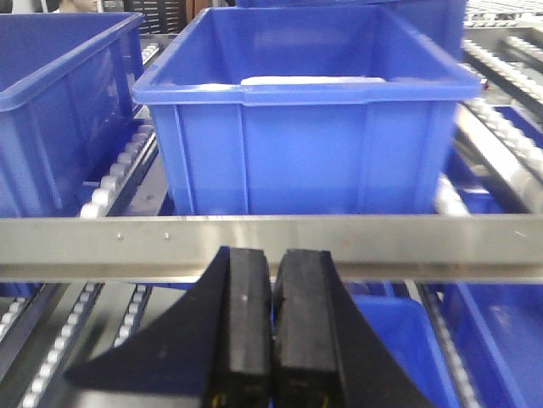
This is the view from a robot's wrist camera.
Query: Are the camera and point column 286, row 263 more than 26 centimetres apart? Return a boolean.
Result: False
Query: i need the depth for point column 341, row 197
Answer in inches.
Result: 20.1 inches.
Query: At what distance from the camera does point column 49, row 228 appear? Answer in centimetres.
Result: 49.9 centimetres.
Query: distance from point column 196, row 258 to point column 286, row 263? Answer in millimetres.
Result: 419 millimetres.
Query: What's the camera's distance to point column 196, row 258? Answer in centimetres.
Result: 51.7 centimetres.
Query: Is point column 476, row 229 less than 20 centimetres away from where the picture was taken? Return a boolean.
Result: False
